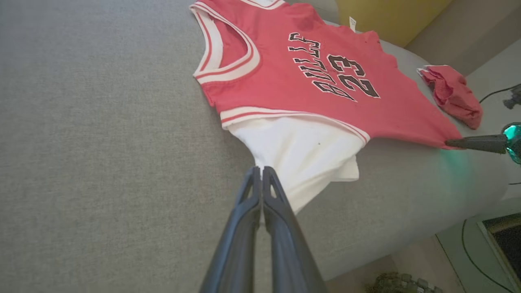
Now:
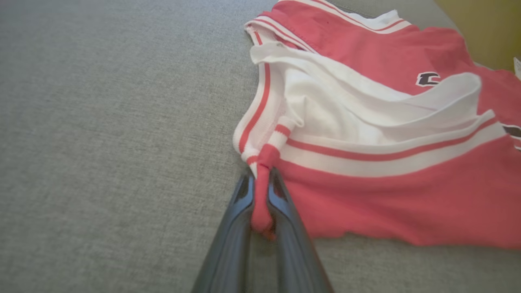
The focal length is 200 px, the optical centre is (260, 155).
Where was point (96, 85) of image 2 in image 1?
[125, 68]
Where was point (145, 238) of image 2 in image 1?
[193, 128]
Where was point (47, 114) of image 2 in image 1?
[109, 87]
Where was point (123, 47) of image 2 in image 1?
[123, 42]
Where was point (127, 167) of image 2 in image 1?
[170, 104]
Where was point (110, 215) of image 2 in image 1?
[174, 123]
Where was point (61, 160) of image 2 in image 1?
[136, 106]
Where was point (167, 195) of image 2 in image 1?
[194, 112]
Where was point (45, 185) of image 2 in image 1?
[136, 117]
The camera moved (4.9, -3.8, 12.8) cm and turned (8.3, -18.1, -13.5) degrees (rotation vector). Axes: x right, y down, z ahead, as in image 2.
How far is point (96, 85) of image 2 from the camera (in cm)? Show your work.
Match in image 1: (125, 68)
Lens distortion: too large to triangulate
Depth by eye ~ 11.3 cm
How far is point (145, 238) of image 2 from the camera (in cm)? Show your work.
Match in image 1: (193, 128)
Lens distortion: small
Corrected for the turn = (193, 128) rotated by (-8.3, 18.1, 13.5) degrees = (263, 151)
Shift in x = 263 - 145 = 118 px
Pixels from centre = 263 - 260 = 3 px
Depth = (focal length * move right - pixels from centre * move ahead) / shift = (200 * 4.9 - 3 * 12.8) / 118 = (980 - 38.4) / 118 = 941.6 / 118 = 8.0 cm
